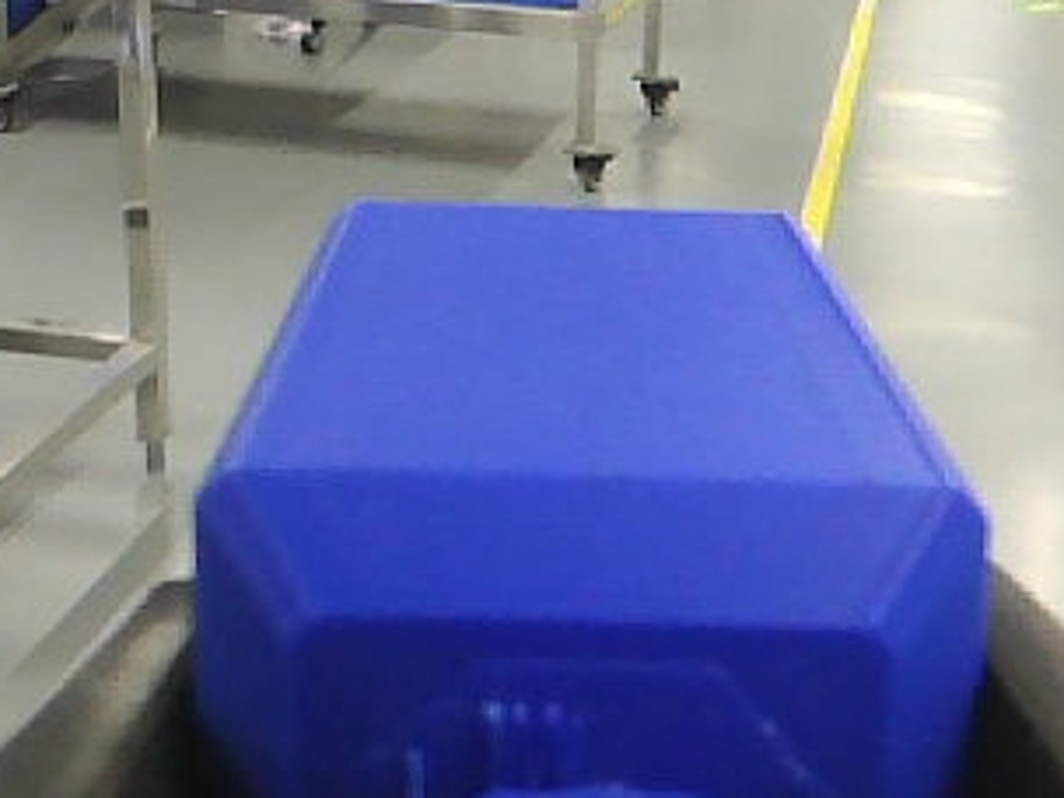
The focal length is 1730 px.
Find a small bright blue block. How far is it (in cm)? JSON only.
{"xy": [589, 498], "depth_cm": 9.8}
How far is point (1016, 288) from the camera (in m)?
3.253
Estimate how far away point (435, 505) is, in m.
0.096
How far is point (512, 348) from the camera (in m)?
0.117
